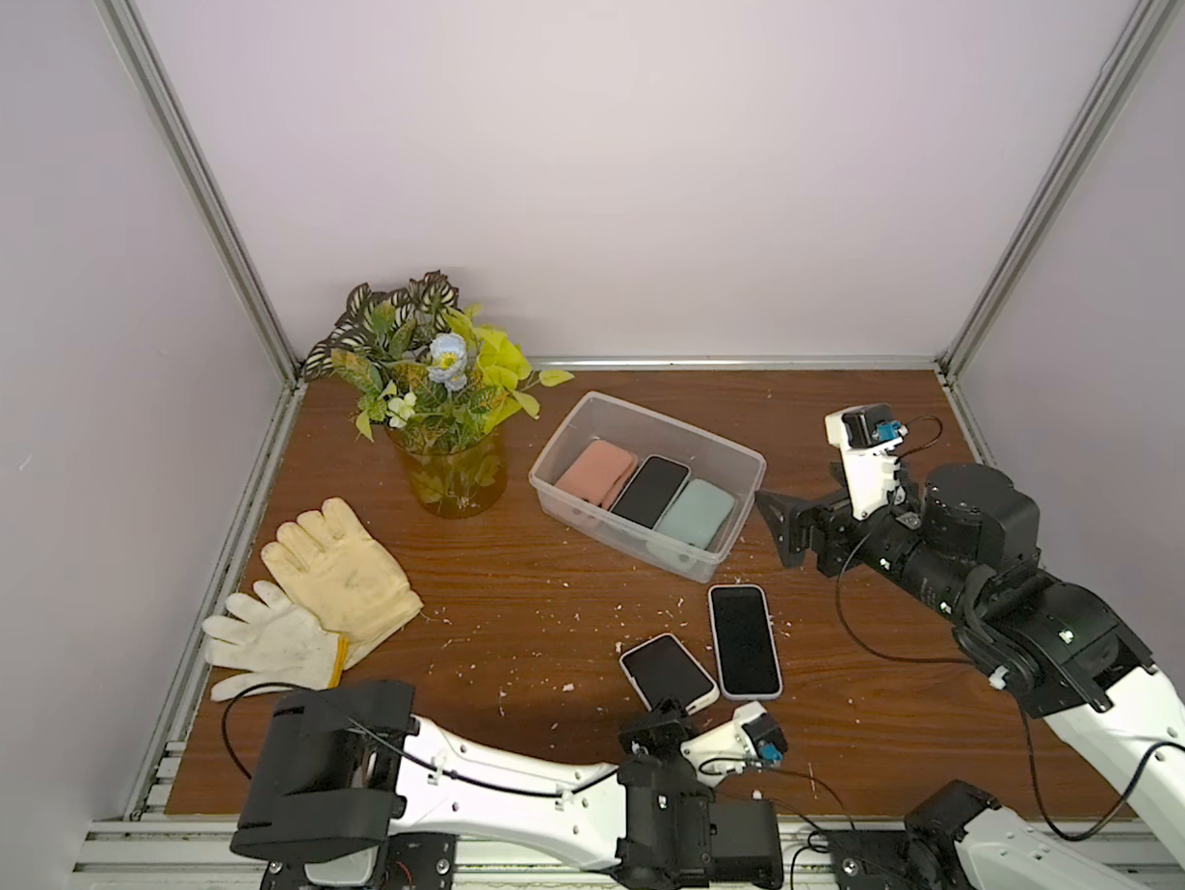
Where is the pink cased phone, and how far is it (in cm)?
(599, 474), 106.6 cm
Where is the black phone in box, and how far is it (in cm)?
(647, 498), 104.6 cm
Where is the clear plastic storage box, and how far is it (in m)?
(662, 492), 1.048 m
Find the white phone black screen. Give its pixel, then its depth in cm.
(742, 624), 92.0 cm
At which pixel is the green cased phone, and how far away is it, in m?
(698, 504), 1.036 m
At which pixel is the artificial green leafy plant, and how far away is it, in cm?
(434, 375), 87.0 cm
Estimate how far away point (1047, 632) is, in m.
0.458
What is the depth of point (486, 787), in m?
0.450
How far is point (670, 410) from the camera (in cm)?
103.4
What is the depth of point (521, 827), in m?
0.460
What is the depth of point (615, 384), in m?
1.213
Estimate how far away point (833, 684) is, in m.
0.879
